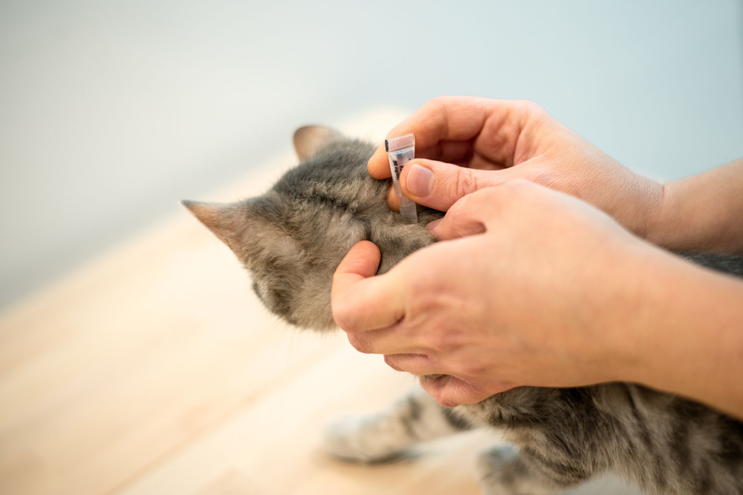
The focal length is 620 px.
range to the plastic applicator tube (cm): 30.3
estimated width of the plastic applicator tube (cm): 1.3
